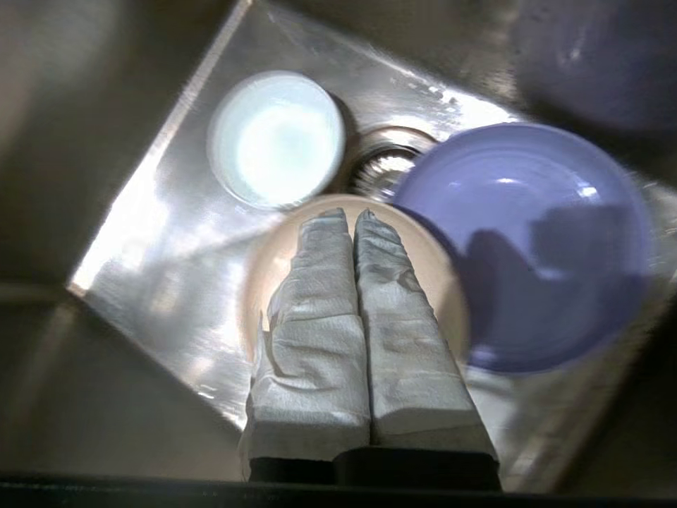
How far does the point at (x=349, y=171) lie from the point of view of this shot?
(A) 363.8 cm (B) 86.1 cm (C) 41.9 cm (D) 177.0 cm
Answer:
C
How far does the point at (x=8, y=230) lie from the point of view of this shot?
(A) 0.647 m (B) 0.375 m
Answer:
B
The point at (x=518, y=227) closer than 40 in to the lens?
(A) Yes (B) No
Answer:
A
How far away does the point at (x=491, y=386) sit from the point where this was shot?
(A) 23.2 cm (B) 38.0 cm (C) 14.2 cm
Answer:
B
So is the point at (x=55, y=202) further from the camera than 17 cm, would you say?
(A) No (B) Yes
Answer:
B
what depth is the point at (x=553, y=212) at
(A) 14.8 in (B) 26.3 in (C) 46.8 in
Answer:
A
